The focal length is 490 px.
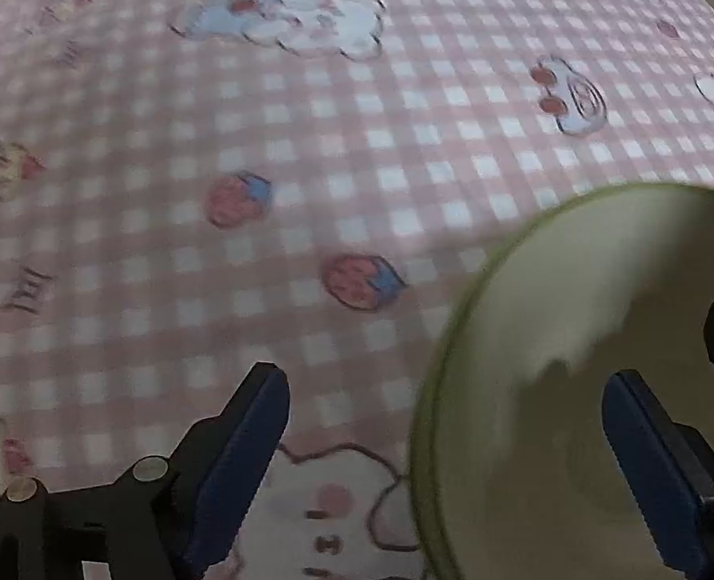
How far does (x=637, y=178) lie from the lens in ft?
0.750

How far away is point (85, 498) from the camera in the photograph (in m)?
0.075

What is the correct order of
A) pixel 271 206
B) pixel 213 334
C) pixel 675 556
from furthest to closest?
1. pixel 271 206
2. pixel 213 334
3. pixel 675 556

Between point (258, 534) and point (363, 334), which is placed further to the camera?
point (363, 334)

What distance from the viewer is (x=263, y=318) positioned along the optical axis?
7.44 inches

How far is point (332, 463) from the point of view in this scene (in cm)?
16.9

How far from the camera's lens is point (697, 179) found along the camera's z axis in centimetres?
23.1

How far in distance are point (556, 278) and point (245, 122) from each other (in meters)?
0.176

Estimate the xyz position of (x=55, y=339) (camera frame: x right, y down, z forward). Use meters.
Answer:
(-0.128, 0.024, 0.179)

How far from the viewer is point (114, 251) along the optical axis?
0.196 metres

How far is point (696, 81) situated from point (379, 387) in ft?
1.037

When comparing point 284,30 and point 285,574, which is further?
point 284,30

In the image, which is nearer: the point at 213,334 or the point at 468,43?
the point at 213,334

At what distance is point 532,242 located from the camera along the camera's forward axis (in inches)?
3.97

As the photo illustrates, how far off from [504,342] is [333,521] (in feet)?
0.330

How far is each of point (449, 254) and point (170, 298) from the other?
4.62 inches

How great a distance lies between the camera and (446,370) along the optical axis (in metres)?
0.090

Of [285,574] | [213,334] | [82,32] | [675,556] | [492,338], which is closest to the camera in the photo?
[675,556]

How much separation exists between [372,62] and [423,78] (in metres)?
0.030

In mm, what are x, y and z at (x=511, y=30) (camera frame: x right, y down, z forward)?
(95, -166, 273)

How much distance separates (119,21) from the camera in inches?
10.15

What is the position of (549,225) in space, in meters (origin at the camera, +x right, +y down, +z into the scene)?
(0.042, -0.014, 0.101)

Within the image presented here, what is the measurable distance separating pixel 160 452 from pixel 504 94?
0.793 feet
